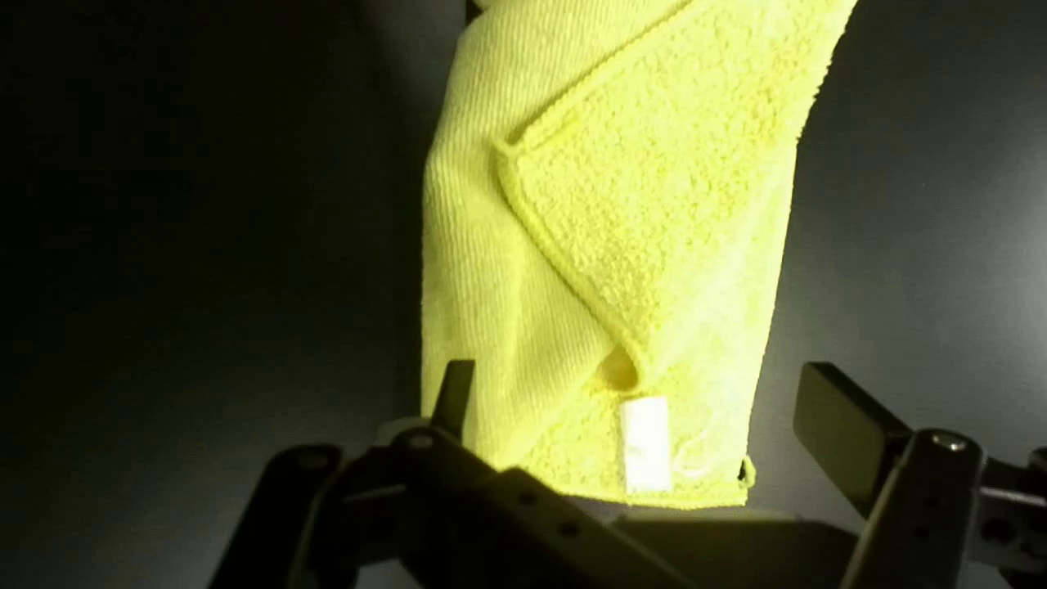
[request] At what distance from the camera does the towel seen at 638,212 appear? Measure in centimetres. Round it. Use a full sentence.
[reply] Relative to the camera, the towel seen at 638,212 sits at a depth of 21cm.
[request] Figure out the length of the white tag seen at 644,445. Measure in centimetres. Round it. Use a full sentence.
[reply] The longest visible dimension of the white tag seen at 644,445 is 4cm.
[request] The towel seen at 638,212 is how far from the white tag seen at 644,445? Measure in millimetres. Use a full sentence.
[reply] Measured in 3D, the distance from the white tag seen at 644,445 to the towel seen at 638,212 is 87mm.
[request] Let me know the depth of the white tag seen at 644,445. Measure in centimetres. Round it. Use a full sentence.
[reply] In this image, the depth of the white tag seen at 644,445 is roughly 23cm.
